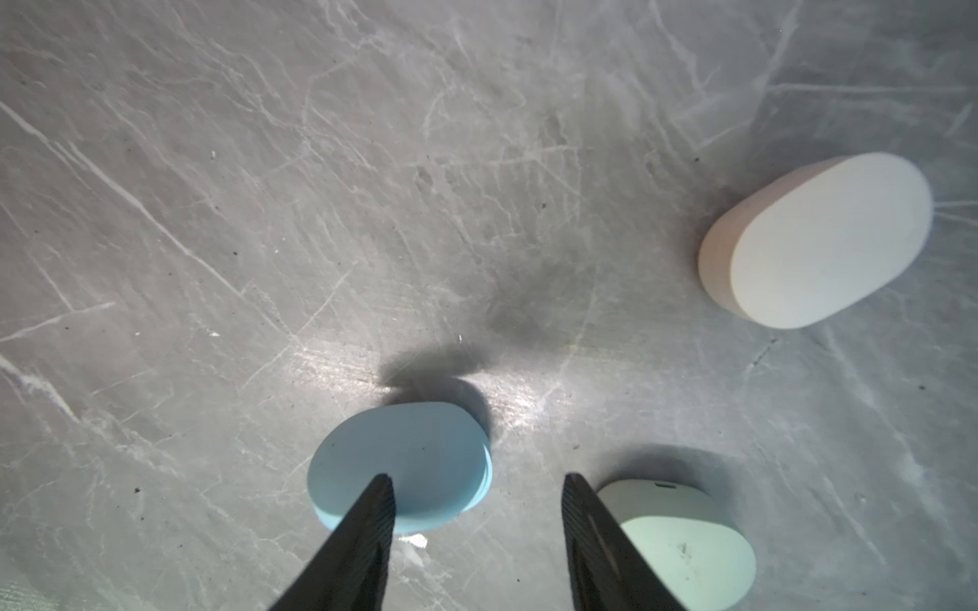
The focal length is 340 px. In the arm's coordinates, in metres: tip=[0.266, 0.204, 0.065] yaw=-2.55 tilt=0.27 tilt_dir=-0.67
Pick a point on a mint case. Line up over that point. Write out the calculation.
Mint case: at (682, 539)
Spot straight below the gripper: (478, 444)
Offset right in the picture ≈ 0.076 m
Offset up in the picture ≈ -0.040 m
Picture right, in the arm's axes = (cos(yaw), sin(yaw)) = (cos(-2.55), sin(-2.55)) = (-0.830, -0.558)
Picture up, in the arm's axes = (-sin(yaw), cos(yaw)) = (0.558, -0.830)
Move = offset right * picture right + offset up * picture up = 0.076 * (-0.830, -0.558) + (-0.040) * (0.558, -0.830) = (-0.085, -0.009) m
New position = tip + move = (0.266, 0.204) + (-0.085, -0.009) = (0.181, 0.195) m
Distance to move = sqrt((-0.085)^2 + (-0.009)^2) = 0.085 m
Lined up already (within 0.02 m)? 0.085 >= 0.02, so no
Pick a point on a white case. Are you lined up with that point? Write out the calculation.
White case: at (814, 241)
Spot straight below the gripper: (478, 444)
Offset right in the picture ≈ 0.101 m
Offset up in the picture ≈ 0.062 m
Picture right, in the arm's axes = (cos(yaw), sin(yaw)) = (cos(-2.55), sin(-2.55)) = (-0.830, -0.558)
Picture up, in the arm's axes = (-sin(yaw), cos(yaw)) = (0.558, -0.830)
Move = offset right * picture right + offset up * picture up = 0.101 * (-0.830, -0.558) + 0.062 * (0.558, -0.830) = (-0.049, -0.108) m
New position = tip + move = (0.266, 0.204) + (-0.049, -0.108) = (0.217, 0.096) m
Distance to move = sqrt((-0.049)^2 + (-0.108)^2) = 0.119 m
Lined up (within 0.02 m)? 0.119 >= 0.02, so no
